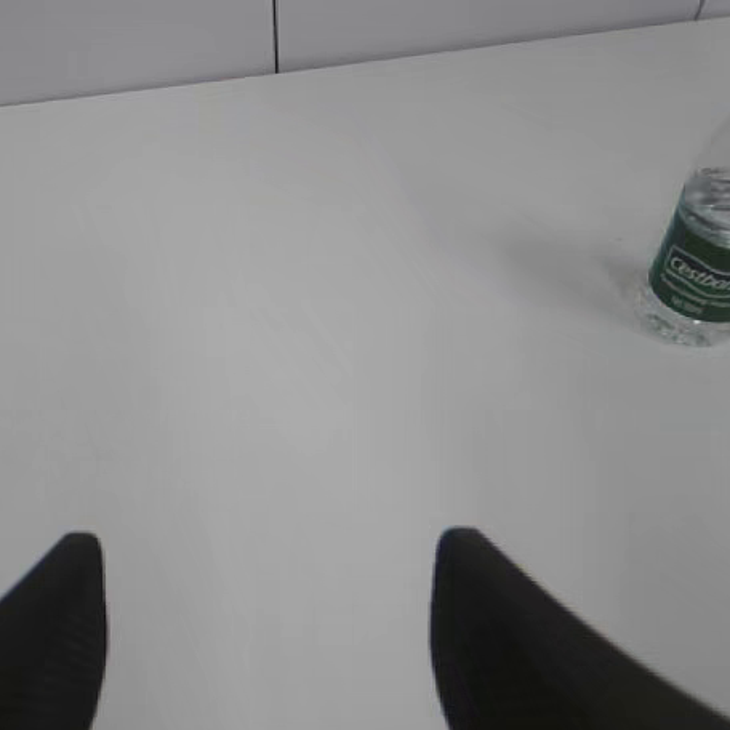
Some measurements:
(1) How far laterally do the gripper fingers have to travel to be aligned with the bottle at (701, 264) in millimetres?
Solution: Right by 236 mm
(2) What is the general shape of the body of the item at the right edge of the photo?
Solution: Its body is roughly cylindrical.
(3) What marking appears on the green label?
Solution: White lettering
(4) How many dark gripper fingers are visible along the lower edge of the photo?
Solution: Two dark gripper fingers are visible.
